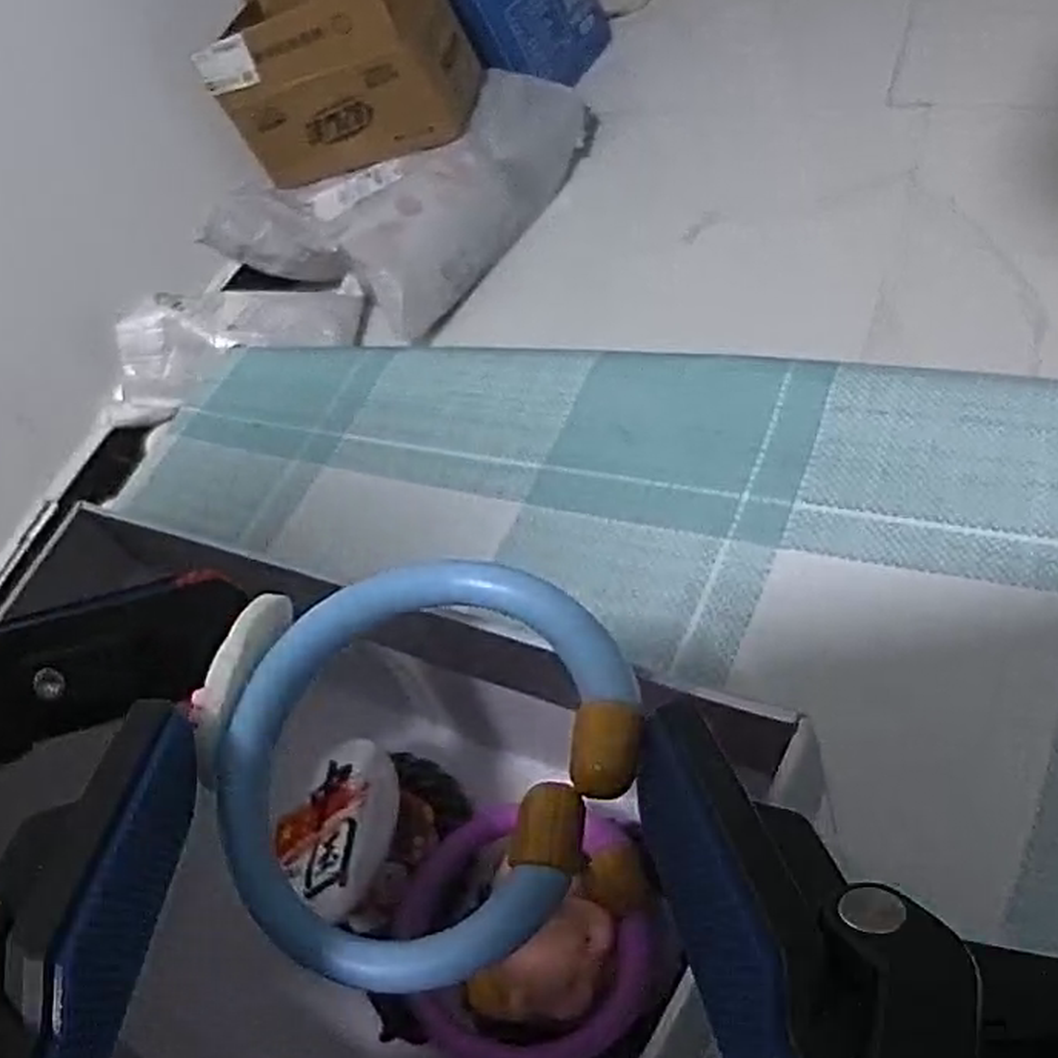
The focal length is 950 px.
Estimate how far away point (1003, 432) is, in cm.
18.6
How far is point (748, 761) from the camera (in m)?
0.129
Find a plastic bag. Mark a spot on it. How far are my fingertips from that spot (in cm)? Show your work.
Where the fingertips would meet: at (426, 735), depth ≈ 12.9 cm
Plastic bag: at (177, 340), depth ≈ 102.7 cm
Ahead = object depth − fingertip depth = 102.7 − 12.9 = 89.8 cm
Right of the fingertips ≈ -26.9 cm
Down from the fingertips ≈ -18.5 cm
Total distance = √(ahead² + right² + down²) = √(89.8² + (-26.9)² + (-18.5)²) = 95.6 cm
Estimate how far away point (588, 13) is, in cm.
123.9
